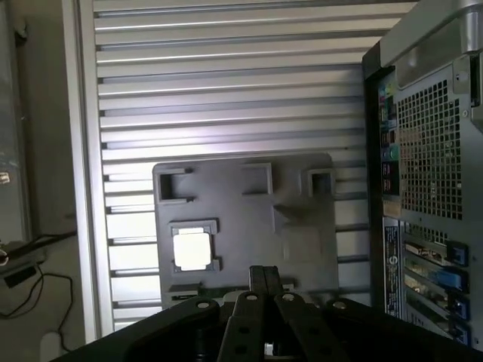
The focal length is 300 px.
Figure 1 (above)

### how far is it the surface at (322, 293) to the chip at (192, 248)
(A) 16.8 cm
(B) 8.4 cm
A

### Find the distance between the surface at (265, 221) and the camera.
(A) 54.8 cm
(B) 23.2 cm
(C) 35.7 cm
C

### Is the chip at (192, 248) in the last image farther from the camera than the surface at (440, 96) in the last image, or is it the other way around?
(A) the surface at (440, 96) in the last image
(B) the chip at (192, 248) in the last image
B

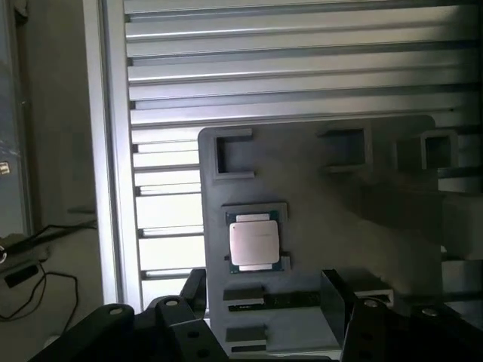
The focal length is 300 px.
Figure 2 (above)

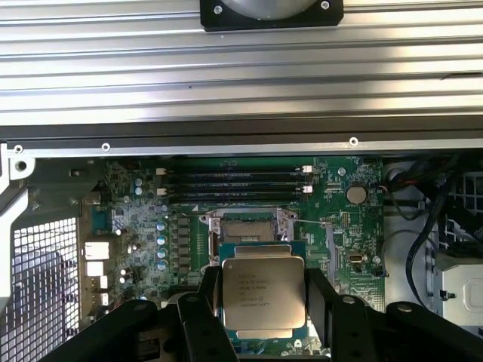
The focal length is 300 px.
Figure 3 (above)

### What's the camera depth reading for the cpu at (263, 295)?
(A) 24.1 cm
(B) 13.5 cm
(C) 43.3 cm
B

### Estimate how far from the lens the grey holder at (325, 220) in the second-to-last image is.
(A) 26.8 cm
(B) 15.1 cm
A

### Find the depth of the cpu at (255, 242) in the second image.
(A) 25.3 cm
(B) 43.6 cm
A

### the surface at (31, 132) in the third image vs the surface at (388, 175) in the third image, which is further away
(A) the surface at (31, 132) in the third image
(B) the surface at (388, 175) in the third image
B

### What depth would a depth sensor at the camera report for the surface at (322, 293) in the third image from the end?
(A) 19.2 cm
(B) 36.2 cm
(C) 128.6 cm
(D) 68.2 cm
B

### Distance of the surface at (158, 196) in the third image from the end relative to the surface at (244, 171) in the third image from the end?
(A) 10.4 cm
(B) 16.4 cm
A

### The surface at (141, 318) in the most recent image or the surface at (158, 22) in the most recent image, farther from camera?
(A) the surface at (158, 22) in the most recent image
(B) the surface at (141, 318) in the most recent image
A

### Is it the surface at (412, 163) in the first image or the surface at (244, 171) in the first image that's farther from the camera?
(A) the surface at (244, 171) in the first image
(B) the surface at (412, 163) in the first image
A

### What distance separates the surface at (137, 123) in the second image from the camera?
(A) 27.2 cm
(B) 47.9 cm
A

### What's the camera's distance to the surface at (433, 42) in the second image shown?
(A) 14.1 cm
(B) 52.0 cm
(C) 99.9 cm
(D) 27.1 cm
D

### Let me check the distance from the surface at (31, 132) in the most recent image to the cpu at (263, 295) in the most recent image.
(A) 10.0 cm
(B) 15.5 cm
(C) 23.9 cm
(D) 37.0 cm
B

